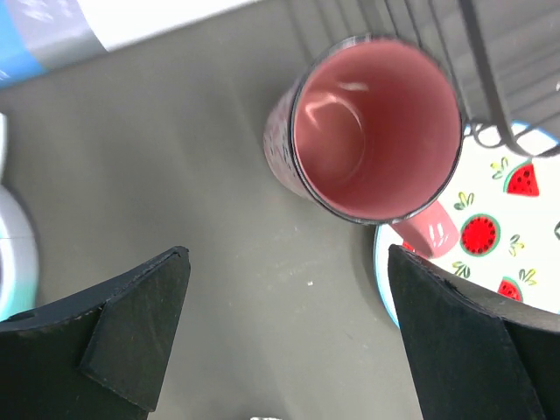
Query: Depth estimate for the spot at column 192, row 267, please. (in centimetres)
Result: 27.1 cm.
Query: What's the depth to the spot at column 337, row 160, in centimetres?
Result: 26.8 cm.
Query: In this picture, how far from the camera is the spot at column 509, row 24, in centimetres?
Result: 28.1 cm.
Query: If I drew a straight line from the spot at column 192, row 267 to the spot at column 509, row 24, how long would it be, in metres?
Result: 0.328 m.
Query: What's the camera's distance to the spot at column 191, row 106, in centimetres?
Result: 25.2 cm.
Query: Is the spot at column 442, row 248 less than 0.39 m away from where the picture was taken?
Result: Yes.
